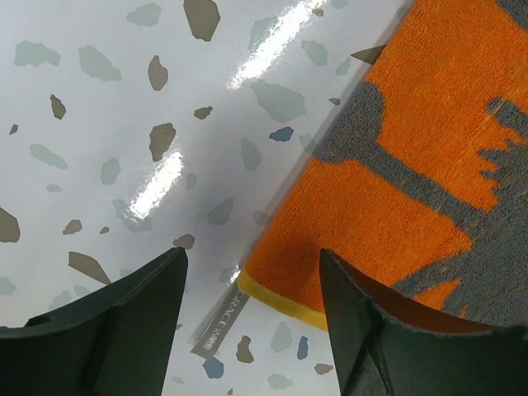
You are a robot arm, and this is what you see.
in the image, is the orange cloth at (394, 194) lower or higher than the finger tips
higher
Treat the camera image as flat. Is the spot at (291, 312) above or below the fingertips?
below
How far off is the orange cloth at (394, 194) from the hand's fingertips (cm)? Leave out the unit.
7.5
